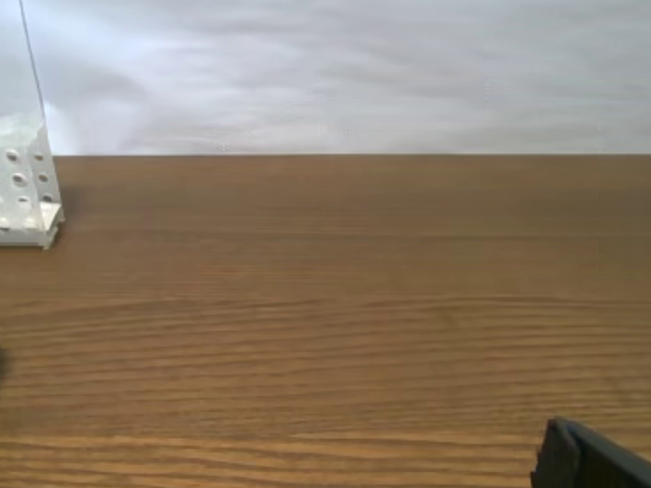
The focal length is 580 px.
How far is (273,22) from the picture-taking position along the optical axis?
55.7cm

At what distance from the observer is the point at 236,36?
0.559 metres

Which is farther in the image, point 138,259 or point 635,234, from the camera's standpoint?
point 635,234

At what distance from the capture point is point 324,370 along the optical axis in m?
0.352

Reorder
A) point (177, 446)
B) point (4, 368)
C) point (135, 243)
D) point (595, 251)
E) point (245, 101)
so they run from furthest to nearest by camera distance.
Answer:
1. point (245, 101)
2. point (595, 251)
3. point (135, 243)
4. point (4, 368)
5. point (177, 446)

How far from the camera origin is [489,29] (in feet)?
1.932

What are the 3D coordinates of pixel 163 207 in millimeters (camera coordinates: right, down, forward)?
(-147, -33, 511)

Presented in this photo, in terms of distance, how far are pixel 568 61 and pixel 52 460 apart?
1.925 ft

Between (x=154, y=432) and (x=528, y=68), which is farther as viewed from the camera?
(x=528, y=68)

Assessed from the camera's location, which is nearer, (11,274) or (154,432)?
(154,432)

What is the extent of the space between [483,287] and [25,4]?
474 millimetres

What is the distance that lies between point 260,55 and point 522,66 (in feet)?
0.859

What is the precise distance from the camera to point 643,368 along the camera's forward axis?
0.378 m

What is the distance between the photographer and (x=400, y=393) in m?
0.341

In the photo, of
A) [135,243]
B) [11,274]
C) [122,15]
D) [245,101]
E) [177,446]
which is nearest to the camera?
[177,446]

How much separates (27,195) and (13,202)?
0.014 m

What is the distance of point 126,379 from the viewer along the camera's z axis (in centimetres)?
32.9

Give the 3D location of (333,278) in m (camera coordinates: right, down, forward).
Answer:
(0.005, 0.026, 0.436)

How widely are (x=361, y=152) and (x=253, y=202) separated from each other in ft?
0.532

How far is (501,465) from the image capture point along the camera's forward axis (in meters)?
0.303

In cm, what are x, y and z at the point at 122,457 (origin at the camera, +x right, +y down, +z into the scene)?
(-10.5, 11.0, 28.3)

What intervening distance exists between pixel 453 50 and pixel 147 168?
325 millimetres

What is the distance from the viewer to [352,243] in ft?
1.576
